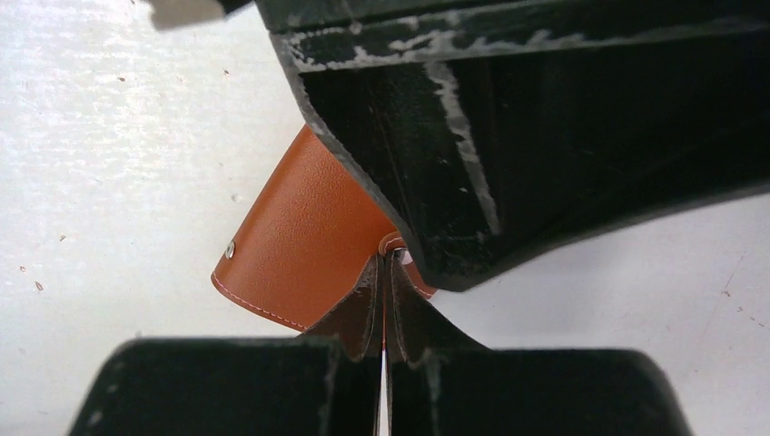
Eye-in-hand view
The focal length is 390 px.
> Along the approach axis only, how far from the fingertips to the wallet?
0.010m
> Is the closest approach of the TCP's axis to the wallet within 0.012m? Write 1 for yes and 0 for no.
0
